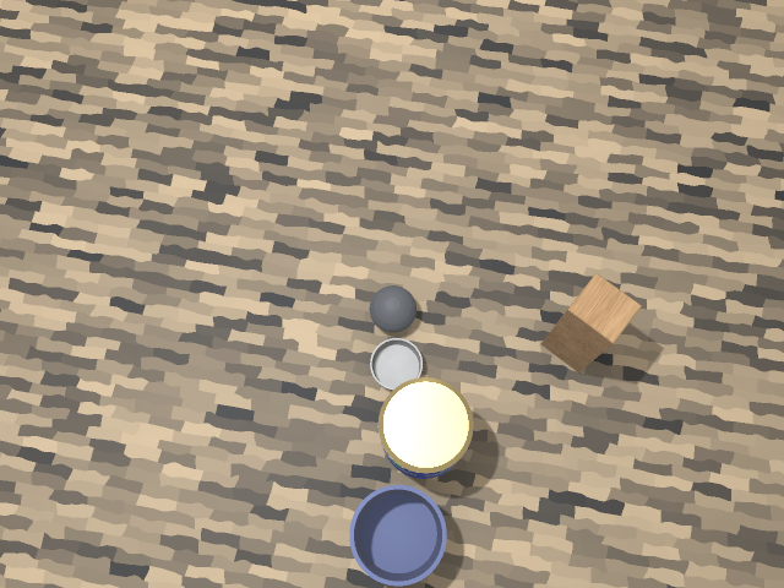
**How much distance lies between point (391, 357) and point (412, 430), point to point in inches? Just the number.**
5.2

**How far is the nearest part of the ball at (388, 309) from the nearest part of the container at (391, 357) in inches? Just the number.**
0.2

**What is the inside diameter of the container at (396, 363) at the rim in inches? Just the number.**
1.7

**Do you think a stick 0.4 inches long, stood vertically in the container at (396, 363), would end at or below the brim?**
Yes

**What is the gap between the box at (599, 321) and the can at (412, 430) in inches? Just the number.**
3.9

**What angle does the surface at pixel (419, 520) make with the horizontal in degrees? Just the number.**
0

